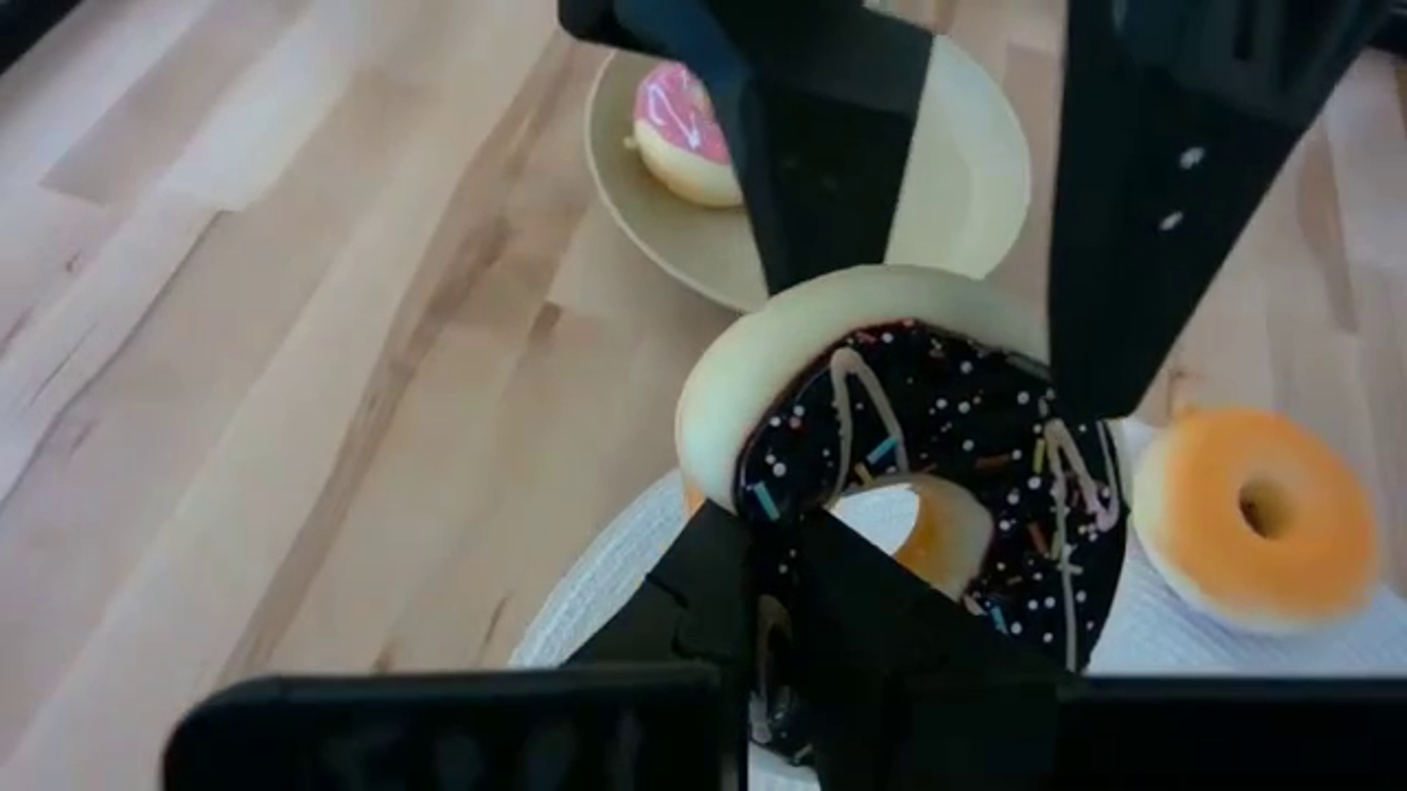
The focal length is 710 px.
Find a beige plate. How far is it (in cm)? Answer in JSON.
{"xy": [981, 187], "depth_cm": 33.6}
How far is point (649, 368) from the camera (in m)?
0.29
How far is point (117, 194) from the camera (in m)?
0.30
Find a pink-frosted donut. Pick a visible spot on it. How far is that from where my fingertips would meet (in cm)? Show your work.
Where the fingertips would meet: pixel (775, 525), depth ≈ 11.0 cm
Pink-frosted donut: pixel (684, 132), depth ≈ 30.2 cm
Forward = object depth - fingertip depth = 30.2 - 11.0 = 19.2 cm
Right of the fingertips ≈ -2.0 cm
Down from the fingertips ≈ -13.3 cm
Straight-line distance = sqrt(forward^2 + right^2 + down^2) = sqrt(19.2^2 + (-2.0)^2 + (-13.3)^2) = 23.4 cm
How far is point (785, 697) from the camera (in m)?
0.09
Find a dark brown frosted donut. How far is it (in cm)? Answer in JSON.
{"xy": [946, 449], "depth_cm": 10.5}
